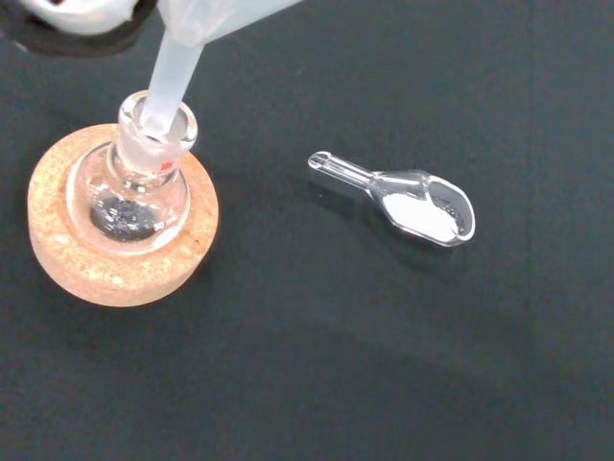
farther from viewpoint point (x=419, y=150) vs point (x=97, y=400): point (x=419, y=150)
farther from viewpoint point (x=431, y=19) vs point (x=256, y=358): point (x=431, y=19)
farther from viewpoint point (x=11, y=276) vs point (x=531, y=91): point (x=531, y=91)
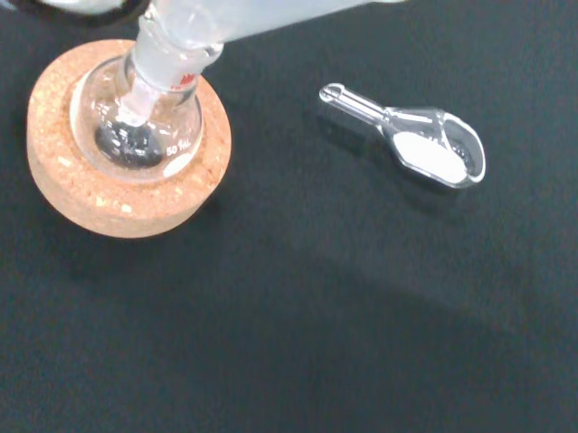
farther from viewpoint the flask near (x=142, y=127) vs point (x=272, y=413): point (x=272, y=413)
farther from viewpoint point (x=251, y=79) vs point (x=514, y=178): point (x=514, y=178)
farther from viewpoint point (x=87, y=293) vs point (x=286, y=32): point (x=286, y=32)
